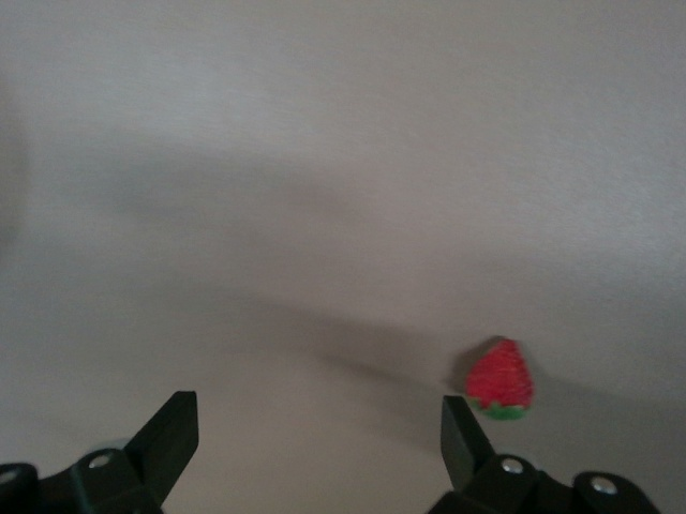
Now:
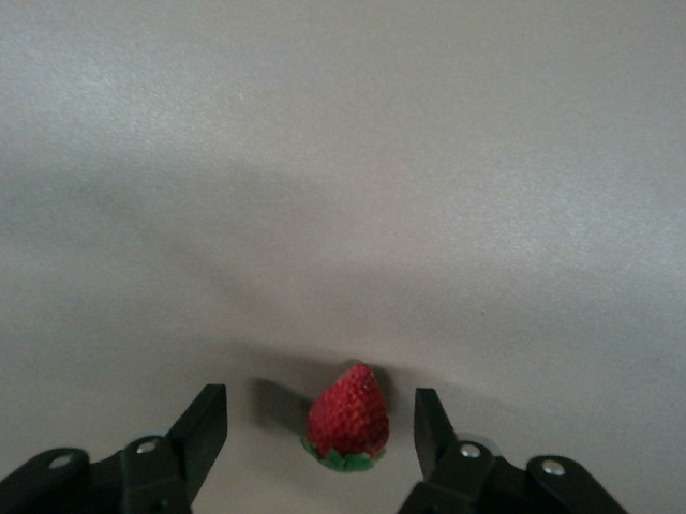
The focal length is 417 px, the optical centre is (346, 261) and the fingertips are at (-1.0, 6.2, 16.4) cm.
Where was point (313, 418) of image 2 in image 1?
[472, 380]
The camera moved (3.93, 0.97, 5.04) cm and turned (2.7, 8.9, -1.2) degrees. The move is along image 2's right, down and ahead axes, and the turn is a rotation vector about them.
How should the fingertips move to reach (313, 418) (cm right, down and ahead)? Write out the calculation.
Match in image 1: (472, 380)
Lens distortion: small
Corrected for the turn = (472, 380) rotated by (-2.7, -8.9, 1.2) degrees = (403, 399)
Disparity in x = 403 - 313 = 90 px
Pixels from centre = 403 - 346 = 57 px
Depth = (focal length * move right - pixels from centre * move ahead) / disparity = (417 * 3.93 - 57 * 5.04) / 90 = (1638.81 - 287.28) / 90 = 1351.53 / 90 = 15.0 cm
Right of the camera = (x - centre x) * depth / focal length = (313 - 346) * 15.0 / 417 = -1.2 cm
Down from the camera = (y - centre y) * depth / focal length = (418 - 261) * 15.0 / 417 = 5.6 cm
From the fingertips = (right, down, depth) - fingertips = (-1.2, 5.6, 15.0) - (-1.0, 6.2, 16.4) = (-0.2, -0.6, -1.4) cm
Would closing now pinch that exact spot? yes
